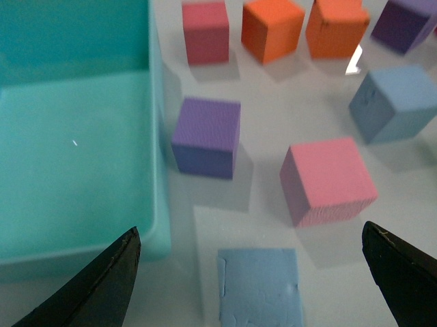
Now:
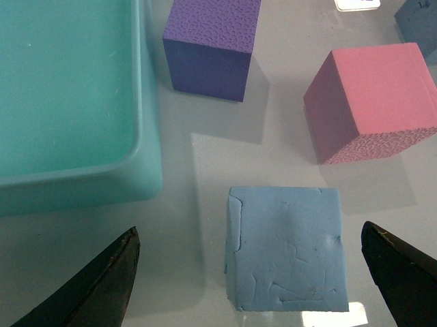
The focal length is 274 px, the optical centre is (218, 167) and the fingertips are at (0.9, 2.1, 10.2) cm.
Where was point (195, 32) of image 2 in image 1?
[193, 136]
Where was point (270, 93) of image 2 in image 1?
[254, 170]
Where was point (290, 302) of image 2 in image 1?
out of view
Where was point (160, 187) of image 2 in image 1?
[169, 249]
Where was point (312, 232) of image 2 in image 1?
[277, 281]
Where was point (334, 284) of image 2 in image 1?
[293, 321]
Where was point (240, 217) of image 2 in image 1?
[224, 272]
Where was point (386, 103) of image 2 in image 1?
[330, 183]
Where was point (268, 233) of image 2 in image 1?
[244, 283]
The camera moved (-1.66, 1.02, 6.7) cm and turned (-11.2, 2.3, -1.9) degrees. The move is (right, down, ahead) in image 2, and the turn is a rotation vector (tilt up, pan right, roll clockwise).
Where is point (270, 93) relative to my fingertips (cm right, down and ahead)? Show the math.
In image 1: (254, 170)
Lens distortion: small
Without the rotation = (254, 170) rotated by (11.2, -2.3, 1.9) degrees = (244, 117)
Shift in x = 244 - 270 = -26 px
Pixels from centre = 244 - 218 = 26 px
Depth = (focal length × move right - pixels from centre × move ahead) / shift = (274 × (-1.66) - 26 × 6.7) / (-26) = (-454.84 - 174.2) / (-26) = -629.04 / (-26) = 24.2 cm
Right of the camera = (x - centre x) × depth / focal length = (270 - 218) × 24.2 / 274 = 4.6 cm
Down from the camera = (y - centre y) × depth / focal length = (93 - 167) × 24.2 / 274 = -6.5 cm
From the fingertips = (right, down, depth) - fingertips = (4.6, -6.5, 24.2) - (0.9, 2.1, 10.2) = (3.7, -8.6, 14.0) cm
Between the fingers? no
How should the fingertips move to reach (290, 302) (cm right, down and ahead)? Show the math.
In image 1: out of view, so can't triangulate
Depth by eye ≈ 12.8 cm
Right of the camera = (x - centre x) × depth / focal length = (290 - 218) × 12.8 / 274 = 3.4 cm
Down from the camera = (y - centre y) × depth / focal length = (302 - 167) × 12.8 / 274 = 6.3 cm
From the fingertips = (right, down, depth) - fingertips = (3.4, 6.3, 12.8) - (0.9, 2.1, 10.2) = (2.5, 4.2, 2.6) cm
Between the fingers? no
